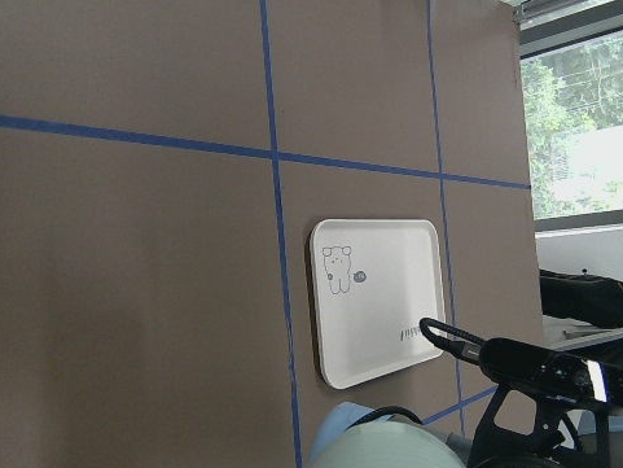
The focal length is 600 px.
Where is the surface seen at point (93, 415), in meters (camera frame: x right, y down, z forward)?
(-0.194, 0.162, 0.543)

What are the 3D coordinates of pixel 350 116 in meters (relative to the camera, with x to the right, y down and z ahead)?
(0.056, -0.168, 0.866)

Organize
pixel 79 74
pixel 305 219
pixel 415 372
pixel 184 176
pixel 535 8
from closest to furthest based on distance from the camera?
pixel 79 74 < pixel 184 176 < pixel 305 219 < pixel 415 372 < pixel 535 8

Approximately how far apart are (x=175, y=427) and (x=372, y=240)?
1.291ft

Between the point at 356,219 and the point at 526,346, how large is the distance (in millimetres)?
487

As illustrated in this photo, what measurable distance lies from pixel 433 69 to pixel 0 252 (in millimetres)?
781

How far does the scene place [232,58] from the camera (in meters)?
0.708

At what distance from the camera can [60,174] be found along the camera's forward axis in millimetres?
545

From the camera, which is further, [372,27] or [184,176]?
[372,27]

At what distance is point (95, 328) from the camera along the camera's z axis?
553 millimetres

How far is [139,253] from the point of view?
1.946ft

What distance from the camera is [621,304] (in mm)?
1825

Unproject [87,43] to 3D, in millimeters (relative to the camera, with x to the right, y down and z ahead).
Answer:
(-207, -176, 577)

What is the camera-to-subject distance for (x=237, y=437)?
0.658 m

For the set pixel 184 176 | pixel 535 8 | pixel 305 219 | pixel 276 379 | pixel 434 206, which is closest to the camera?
pixel 184 176

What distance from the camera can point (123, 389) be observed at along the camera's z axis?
566 mm

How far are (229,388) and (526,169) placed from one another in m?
0.934

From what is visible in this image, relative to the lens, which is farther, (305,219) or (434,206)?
(434,206)

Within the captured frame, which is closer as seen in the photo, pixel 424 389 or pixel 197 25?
pixel 197 25

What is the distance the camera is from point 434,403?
0.957 metres

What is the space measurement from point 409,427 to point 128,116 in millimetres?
490

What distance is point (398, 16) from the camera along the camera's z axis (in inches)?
38.77

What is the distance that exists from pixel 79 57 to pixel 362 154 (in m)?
0.420
